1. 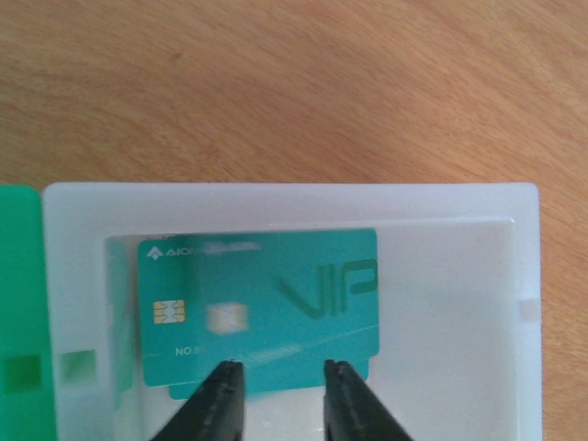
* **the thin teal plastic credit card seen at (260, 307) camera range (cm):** 15.6
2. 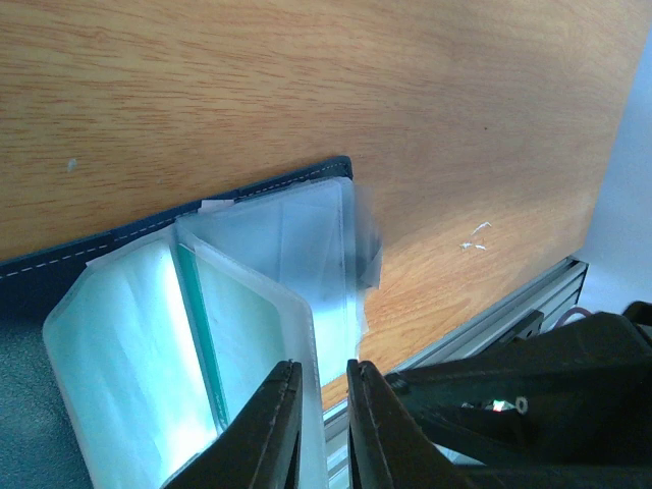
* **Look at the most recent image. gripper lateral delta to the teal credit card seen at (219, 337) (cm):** 3.7 left
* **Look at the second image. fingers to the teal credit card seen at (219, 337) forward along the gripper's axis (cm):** 3.9
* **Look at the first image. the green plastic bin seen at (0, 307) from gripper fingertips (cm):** 6.1
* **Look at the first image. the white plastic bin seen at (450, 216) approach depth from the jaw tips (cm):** 2.4
